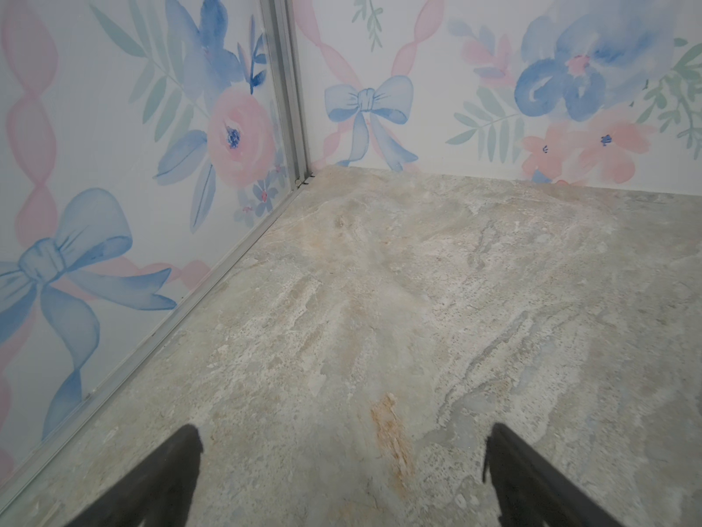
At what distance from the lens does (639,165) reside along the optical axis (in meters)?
0.41

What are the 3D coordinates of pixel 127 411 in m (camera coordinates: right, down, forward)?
(-0.162, 0.100, 0.208)

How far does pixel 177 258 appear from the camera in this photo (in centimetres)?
33.9

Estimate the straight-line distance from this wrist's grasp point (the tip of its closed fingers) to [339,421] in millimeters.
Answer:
116

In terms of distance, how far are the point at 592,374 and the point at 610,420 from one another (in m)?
0.03

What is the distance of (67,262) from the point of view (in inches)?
9.28

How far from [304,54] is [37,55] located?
343mm

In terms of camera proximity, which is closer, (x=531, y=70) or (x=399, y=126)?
(x=531, y=70)

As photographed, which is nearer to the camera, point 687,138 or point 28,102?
point 28,102

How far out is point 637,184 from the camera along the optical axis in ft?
1.36

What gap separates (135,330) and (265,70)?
14.72 inches

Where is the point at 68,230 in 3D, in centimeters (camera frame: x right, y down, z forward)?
(-22.9, -2.5, 23.4)

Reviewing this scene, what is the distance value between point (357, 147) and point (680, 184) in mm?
447

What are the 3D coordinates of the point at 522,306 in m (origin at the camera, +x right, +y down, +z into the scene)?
(0.154, 0.036, 0.268)

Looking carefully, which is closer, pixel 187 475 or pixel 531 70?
pixel 187 475

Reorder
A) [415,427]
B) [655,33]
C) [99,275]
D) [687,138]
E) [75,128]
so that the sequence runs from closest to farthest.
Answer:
[415,427]
[75,128]
[99,275]
[655,33]
[687,138]

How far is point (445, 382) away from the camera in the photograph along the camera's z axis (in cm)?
21.7

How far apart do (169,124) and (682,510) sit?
47.3cm

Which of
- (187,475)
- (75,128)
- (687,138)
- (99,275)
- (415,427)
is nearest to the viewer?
(187,475)

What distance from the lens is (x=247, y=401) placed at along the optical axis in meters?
0.21

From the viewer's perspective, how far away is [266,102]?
456 millimetres

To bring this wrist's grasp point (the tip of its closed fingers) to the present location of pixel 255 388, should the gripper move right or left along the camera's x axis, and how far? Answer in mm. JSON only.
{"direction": "left", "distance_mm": 69}

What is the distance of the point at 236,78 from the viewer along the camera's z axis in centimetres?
39.2

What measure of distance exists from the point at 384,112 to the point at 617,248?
0.35m

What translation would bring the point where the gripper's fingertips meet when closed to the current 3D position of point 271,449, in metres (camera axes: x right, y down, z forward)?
(-0.048, 0.059, 0.093)

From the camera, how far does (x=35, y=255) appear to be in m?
0.21

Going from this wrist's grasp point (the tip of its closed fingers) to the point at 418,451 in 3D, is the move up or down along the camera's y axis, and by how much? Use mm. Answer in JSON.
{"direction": "down", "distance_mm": 57}
